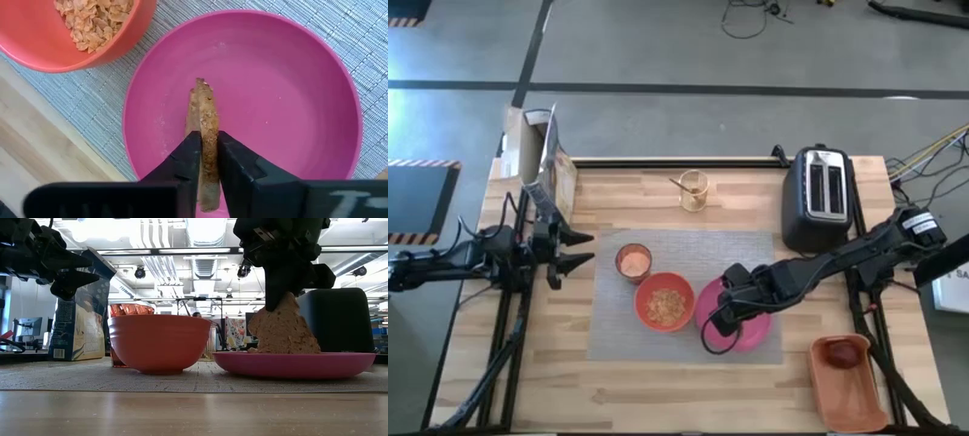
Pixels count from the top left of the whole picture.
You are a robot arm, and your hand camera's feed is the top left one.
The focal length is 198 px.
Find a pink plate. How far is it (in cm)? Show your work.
Location: (291, 91)
Edges: (126, 94), (357, 94)
Apparent span = 357 - 126 = 231 px
Actual span: about 18.6 cm
Depth = focal length * actual span / apparent span = 198 * 18.6 / 231 = 15.9 cm
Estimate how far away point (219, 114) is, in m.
0.19
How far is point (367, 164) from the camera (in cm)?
17.1
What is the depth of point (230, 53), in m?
0.18
